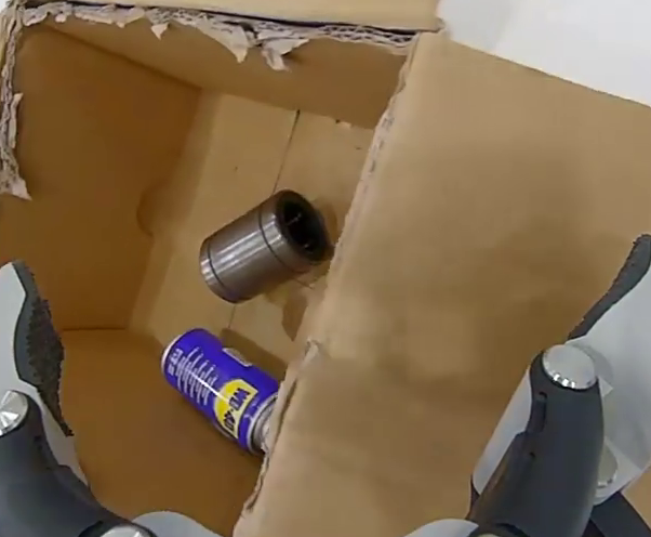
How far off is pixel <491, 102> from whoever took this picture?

~4.9 inches

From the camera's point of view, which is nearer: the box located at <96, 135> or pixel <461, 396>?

pixel <461, 396>

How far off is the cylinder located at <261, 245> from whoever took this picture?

~12.4 inches

